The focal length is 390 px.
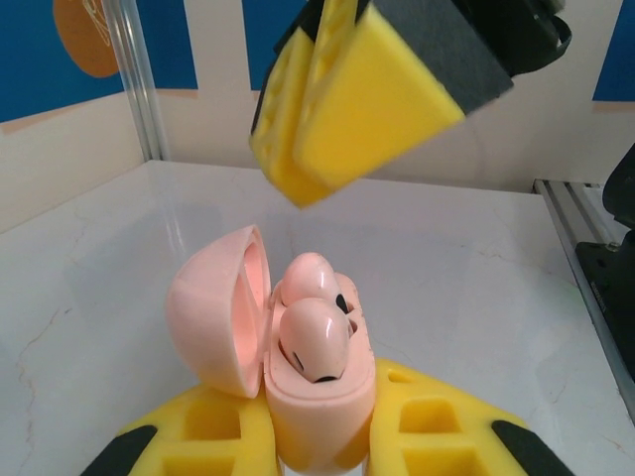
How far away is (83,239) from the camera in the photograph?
1.637 ft

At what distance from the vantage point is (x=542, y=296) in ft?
1.25

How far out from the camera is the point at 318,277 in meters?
0.09

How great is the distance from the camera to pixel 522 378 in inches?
11.67

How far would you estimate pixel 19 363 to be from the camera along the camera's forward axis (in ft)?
1.05

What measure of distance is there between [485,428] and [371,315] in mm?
305

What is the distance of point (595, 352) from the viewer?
1.040 ft

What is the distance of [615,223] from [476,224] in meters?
0.18

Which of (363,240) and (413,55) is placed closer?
(413,55)

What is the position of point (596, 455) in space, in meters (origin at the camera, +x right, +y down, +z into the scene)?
(0.176, 0.139, 0.245)

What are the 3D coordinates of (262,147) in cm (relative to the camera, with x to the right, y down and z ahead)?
(-1.8, -2.8, 12.2)

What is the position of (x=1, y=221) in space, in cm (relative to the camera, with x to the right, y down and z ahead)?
(-44.9, -2.0, 54.7)

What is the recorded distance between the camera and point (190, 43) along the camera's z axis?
70.0 cm

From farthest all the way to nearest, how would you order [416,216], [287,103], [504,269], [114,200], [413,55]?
[114,200] → [416,216] → [504,269] → [287,103] → [413,55]

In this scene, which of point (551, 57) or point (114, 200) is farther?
point (114, 200)

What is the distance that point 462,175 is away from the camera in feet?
2.17

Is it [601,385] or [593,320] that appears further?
[593,320]

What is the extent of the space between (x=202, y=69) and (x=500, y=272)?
615 mm

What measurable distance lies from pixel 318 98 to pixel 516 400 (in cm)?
28.0

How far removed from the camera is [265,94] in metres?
0.14

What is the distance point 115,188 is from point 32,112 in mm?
155

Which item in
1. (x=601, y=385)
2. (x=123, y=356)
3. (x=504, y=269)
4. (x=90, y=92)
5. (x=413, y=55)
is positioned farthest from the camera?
(x=90, y=92)

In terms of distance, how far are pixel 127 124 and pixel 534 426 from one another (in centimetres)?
79.4
